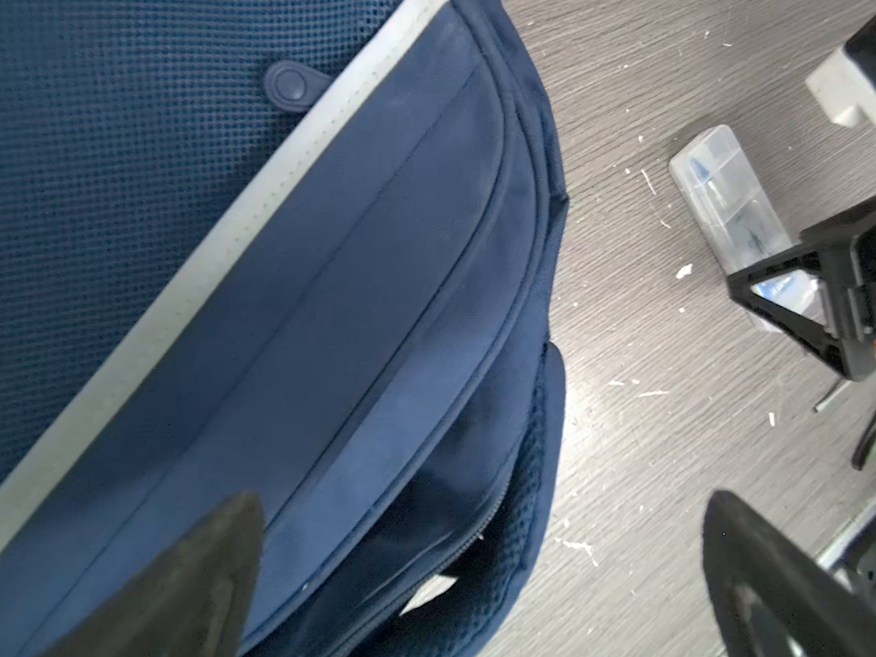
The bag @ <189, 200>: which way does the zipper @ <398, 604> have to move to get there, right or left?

Left.

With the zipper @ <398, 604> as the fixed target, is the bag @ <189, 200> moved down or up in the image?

Down.

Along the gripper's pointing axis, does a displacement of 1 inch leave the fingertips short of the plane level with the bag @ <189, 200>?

Yep.

